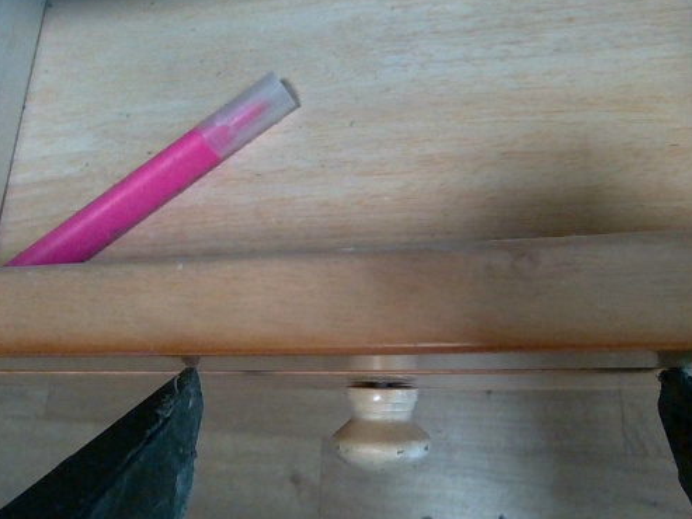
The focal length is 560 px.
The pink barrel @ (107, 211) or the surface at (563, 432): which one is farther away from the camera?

the surface at (563, 432)

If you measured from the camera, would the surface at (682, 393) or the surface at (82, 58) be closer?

the surface at (682, 393)

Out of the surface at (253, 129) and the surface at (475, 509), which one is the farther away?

the surface at (475, 509)

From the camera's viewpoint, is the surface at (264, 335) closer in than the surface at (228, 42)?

yep

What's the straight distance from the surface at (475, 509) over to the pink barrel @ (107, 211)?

35.3cm

